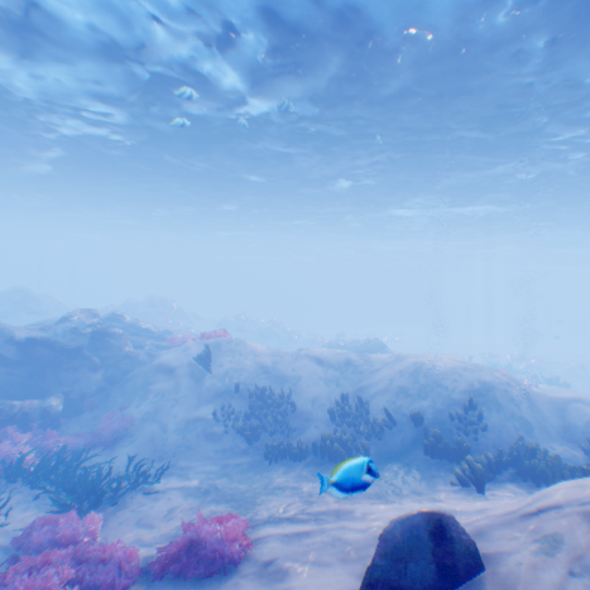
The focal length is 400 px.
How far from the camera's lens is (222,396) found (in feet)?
47.3

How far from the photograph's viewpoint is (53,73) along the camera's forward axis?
49.1 ft

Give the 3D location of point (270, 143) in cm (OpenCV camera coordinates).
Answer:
(-114, -765, 2029)

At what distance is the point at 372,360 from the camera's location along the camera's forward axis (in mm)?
15279

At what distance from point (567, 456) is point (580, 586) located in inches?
308

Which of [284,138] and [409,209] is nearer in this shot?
[284,138]

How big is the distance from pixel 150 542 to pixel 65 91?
1645cm

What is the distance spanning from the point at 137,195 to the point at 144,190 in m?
2.36

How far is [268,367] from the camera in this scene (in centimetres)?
1547

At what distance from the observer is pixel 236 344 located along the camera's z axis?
16314mm

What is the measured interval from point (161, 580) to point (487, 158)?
21608mm

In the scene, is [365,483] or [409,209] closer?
[365,483]

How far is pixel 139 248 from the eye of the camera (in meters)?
81.6

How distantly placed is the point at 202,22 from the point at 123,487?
1276 cm

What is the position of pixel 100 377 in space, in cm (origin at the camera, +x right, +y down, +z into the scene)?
(-723, 306, 1572)

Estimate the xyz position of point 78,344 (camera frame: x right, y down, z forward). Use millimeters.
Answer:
(-7828, 1780, 15329)

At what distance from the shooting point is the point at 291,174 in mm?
25489

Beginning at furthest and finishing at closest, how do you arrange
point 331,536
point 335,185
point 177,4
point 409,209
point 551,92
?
point 409,209 > point 335,185 > point 551,92 > point 177,4 > point 331,536

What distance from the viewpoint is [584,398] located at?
1243cm

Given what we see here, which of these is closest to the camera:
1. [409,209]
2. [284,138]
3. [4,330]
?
[4,330]

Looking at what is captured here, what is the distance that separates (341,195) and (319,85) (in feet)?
51.5

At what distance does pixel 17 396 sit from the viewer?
1437 centimetres

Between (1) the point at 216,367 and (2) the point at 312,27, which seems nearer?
(2) the point at 312,27
